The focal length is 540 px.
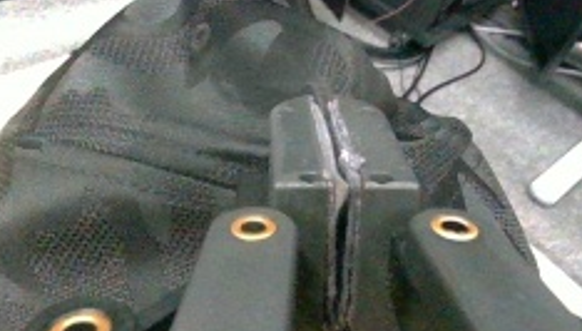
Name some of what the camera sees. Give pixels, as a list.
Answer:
- black mesh bag [143,182]

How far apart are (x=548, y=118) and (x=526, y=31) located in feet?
1.036

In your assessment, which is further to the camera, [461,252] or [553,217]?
[553,217]

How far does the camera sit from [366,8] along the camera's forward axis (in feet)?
5.500

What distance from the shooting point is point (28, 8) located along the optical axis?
111.8 centimetres

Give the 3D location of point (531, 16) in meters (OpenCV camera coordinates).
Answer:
(0.796, -0.497, 1.787)

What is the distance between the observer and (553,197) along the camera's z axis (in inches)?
55.83

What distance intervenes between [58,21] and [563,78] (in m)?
1.619

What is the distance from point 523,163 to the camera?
1525mm

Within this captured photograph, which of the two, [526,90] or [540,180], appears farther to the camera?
[526,90]

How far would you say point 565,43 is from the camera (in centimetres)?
150.0

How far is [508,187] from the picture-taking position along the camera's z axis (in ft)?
4.742

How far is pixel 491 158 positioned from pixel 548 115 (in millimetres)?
345

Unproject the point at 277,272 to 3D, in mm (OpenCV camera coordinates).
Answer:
(-2, 12, 65)

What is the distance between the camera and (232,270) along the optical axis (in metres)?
0.066

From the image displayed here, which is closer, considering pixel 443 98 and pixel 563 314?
pixel 563 314

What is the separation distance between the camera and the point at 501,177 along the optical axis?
146.3 centimetres

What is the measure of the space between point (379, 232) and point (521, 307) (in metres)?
0.027
